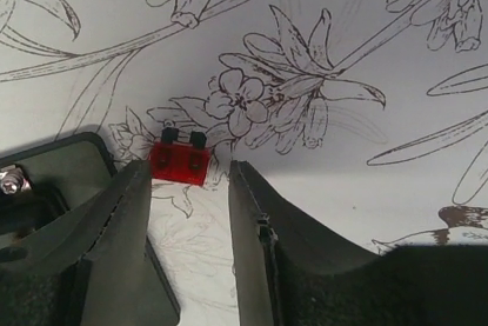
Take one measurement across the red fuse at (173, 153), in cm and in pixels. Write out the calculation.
Real size ~ 1.9 cm
Endpoints: (150, 150), (209, 160)
Size in the image = sqrt((209 - 150)**2 + (160 - 150)**2) = 60 px
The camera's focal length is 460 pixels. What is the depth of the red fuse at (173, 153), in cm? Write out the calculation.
Depth = focal length * real size / size in the image = 460 * 1.9 / 60 = 14.6 cm
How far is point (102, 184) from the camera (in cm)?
15.0
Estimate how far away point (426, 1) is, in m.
0.134
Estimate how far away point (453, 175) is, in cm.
15.8
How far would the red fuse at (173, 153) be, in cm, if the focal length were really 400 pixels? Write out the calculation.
Depth = focal length * real size / size in the image = 400 * 1.9 / 60 = 12.7 cm
